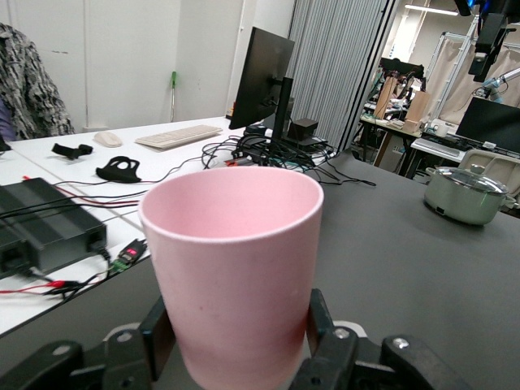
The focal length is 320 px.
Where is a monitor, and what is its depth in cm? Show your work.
Position in the image: (491, 122)
Edge pixels: (488, 141), (498, 103)
Apparent size = √((498 - 488)² + (141 - 103)²) = 39 px
Actual size ≈ 29.6 cm
Distance from the camera = focal length × actual size / apparent size = 320 × 29.6 / 39 = 242.9 cm
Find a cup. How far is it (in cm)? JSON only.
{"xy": [230, 252], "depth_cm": 9.0}
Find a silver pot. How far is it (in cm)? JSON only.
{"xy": [463, 195], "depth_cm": 107.2}
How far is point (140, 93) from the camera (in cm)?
246.1
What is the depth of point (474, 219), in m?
1.09
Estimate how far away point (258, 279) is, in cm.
9.7
